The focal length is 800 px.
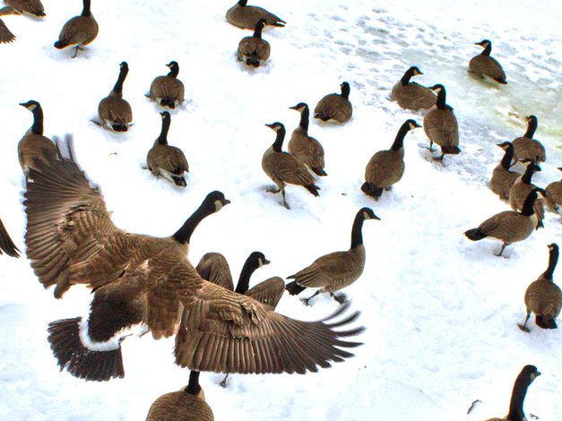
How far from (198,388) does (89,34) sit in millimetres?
7808

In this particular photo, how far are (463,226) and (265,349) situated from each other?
5.70 m

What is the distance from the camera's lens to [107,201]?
9.56m

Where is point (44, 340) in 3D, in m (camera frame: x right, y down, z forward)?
(-2.05, 1.13, 6.77)

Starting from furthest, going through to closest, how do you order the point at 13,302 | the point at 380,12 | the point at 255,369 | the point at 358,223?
the point at 380,12 → the point at 358,223 → the point at 13,302 → the point at 255,369

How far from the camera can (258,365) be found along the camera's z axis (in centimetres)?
534

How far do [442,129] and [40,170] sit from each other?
6474 millimetres

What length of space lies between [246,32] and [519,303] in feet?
23.4

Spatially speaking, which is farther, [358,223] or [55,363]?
[358,223]

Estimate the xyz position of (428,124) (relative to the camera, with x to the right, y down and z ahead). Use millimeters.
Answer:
(2059, -1199, 11712)

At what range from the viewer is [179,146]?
1084cm

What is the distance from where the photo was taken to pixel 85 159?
1007 cm

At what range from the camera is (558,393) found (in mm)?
8359

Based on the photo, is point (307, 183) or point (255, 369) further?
point (307, 183)

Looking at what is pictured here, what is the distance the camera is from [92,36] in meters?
12.3

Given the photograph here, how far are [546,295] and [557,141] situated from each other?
16.1 feet

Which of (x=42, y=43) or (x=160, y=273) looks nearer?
(x=160, y=273)

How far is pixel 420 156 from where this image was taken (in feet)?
38.7

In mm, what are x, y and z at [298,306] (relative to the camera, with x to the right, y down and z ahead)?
(176, 1026, 8592)

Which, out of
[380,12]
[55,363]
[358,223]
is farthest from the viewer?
[380,12]

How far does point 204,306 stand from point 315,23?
10597 millimetres

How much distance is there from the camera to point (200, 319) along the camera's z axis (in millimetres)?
5524

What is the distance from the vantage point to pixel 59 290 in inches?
236
